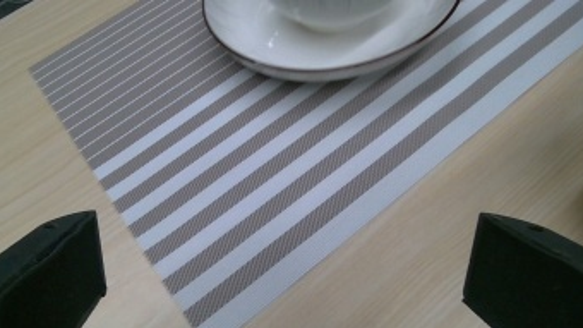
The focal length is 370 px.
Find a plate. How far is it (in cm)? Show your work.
Position in the image: (294, 54)
Endpoints: (220, 41), (427, 41)
Apparent size = 427 - 220 = 207 px
Real size: about 13.7 cm
Distance from the camera = focal length * real size / apparent size = 370 * 13.7 / 207 = 24.5 cm
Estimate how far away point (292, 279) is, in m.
0.201
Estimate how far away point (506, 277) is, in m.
0.078
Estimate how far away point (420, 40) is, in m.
0.223
